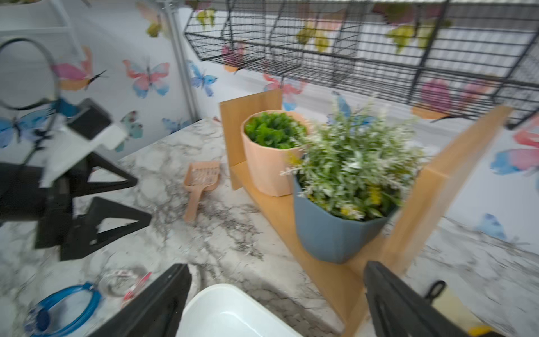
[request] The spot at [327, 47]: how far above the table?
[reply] 28.7 centimeters.
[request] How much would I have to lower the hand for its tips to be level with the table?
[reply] 26.4 centimeters.
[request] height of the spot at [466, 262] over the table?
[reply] 0.0 centimeters.
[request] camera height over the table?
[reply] 36.4 centimeters.
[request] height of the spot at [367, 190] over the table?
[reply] 22.0 centimeters.
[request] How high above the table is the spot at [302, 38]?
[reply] 29.7 centimeters.
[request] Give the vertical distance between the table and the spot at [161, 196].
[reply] 0.0 centimeters.
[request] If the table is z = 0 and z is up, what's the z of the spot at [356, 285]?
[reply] 7.5 centimeters.
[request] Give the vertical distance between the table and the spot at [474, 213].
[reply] 2.6 centimeters.
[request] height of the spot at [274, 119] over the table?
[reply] 20.3 centimeters.
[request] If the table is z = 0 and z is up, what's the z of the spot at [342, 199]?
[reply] 21.1 centimeters.
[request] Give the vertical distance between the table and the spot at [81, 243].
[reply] 17.5 centimeters.
